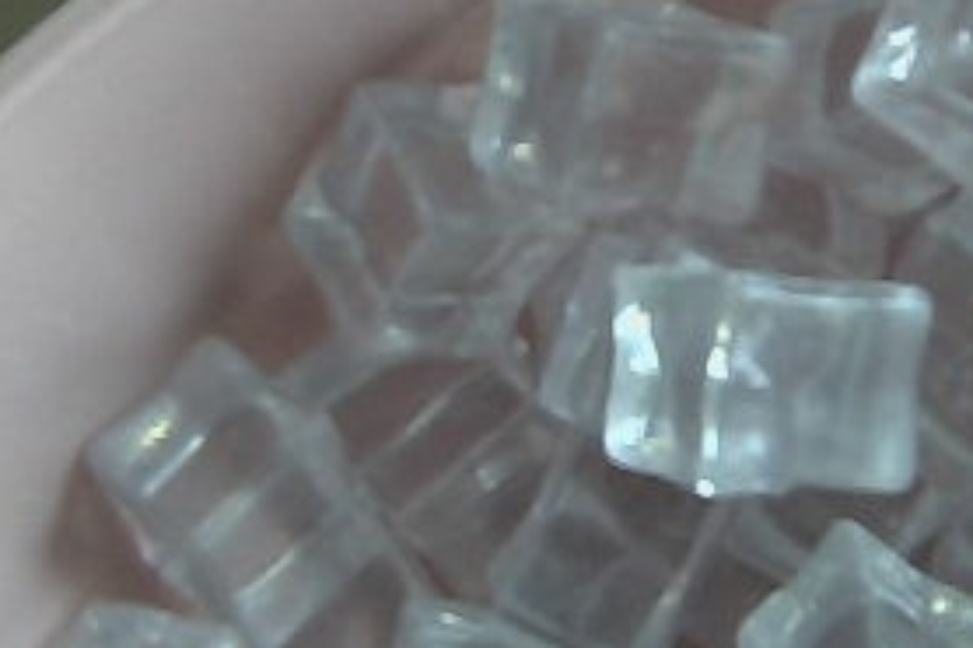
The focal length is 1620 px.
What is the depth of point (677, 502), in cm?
16.9
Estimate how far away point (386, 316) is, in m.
0.17
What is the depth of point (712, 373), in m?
0.16
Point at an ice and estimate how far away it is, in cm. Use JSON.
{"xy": [757, 383], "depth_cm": 16.1}
